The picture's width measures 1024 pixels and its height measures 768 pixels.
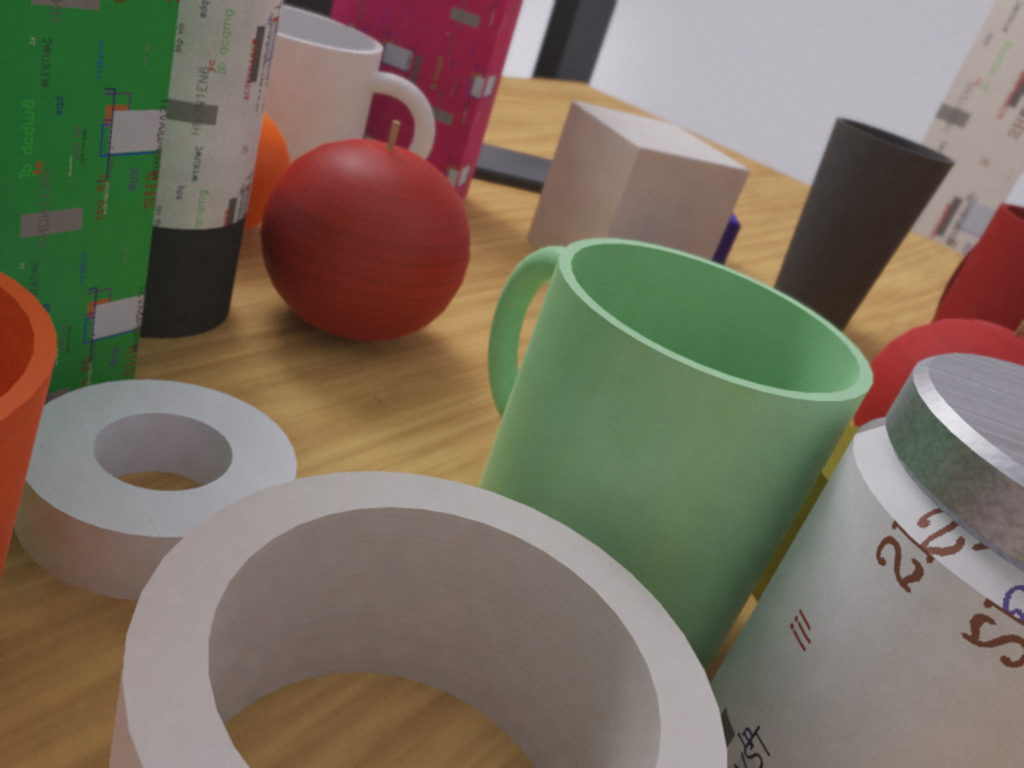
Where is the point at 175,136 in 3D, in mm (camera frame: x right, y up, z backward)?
(-99, 73, -261)

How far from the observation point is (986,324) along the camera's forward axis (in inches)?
13.37

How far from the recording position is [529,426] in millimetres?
209

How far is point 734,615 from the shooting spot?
0.223m

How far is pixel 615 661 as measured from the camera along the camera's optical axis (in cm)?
16.9

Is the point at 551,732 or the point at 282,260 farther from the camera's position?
the point at 282,260

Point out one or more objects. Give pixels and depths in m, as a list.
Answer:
- cup (857,216): 0.473 m
- mug (665,419): 0.184 m

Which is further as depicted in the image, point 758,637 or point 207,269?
point 207,269

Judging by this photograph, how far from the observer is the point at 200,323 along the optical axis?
0.990 ft

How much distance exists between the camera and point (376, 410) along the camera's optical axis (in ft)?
0.973

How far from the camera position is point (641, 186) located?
0.421 m

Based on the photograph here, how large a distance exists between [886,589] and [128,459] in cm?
18.3

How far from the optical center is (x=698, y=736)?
0.148m

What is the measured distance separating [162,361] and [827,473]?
207mm

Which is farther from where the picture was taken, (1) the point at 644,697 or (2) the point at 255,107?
(2) the point at 255,107

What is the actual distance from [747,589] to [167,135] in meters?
0.206

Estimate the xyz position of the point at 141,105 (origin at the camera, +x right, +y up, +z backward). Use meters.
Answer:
(-0.091, 0.068, -0.217)

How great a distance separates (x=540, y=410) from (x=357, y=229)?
0.117 m
